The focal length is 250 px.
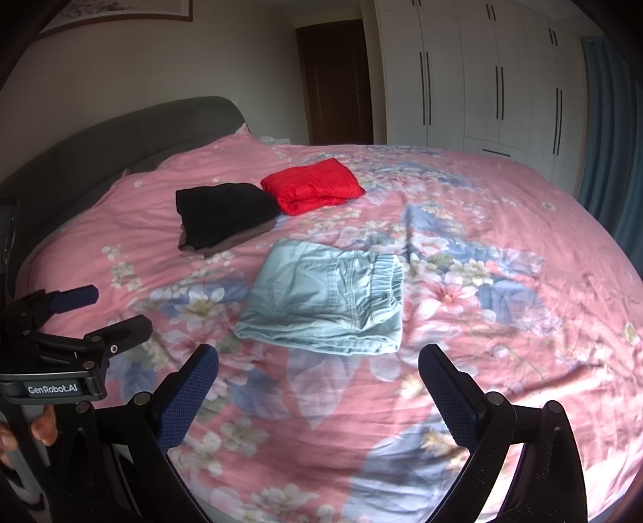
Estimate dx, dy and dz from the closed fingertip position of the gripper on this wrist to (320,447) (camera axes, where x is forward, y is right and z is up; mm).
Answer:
(82, -2, -141)

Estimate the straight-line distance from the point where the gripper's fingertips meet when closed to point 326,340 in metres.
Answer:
0.20

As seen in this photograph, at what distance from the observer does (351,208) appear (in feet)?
2.04

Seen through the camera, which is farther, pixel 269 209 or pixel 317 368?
pixel 269 209

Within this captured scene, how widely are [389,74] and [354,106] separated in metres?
1.17

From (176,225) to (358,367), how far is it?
639 mm

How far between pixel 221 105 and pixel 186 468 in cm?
177.5

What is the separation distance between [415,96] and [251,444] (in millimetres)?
2540

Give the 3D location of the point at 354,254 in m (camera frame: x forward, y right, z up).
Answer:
(0.396, 0.054, 0.034)

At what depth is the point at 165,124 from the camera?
89.8 cm

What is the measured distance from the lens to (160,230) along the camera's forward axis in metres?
0.59

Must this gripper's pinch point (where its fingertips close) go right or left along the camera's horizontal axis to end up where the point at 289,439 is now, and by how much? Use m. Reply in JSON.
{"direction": "left", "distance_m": 0.035}

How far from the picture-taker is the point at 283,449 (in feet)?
0.69

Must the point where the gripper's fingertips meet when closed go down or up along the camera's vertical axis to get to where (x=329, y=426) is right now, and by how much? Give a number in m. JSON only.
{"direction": "down", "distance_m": 0.126}

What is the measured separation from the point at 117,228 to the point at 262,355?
1.881 ft

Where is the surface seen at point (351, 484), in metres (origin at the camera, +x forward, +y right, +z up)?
(0.170, 0.029, -0.196)

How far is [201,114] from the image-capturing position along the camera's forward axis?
109.9cm

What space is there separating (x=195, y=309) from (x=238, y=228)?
226mm

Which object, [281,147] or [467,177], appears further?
[281,147]

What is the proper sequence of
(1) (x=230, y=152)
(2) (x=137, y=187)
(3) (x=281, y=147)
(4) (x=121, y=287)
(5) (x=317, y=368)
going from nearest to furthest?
(5) (x=317, y=368), (4) (x=121, y=287), (2) (x=137, y=187), (1) (x=230, y=152), (3) (x=281, y=147)

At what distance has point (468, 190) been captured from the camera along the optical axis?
65.4 centimetres

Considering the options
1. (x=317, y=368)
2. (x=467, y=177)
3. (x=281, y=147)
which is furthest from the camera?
(x=281, y=147)

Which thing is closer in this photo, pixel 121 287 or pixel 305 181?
pixel 121 287

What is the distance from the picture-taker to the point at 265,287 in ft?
1.28

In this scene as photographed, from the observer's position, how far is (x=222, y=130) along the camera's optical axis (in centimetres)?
123.3

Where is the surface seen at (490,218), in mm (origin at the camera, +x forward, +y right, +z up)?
(517, 438, 148)

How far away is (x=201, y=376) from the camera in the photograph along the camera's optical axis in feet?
0.30
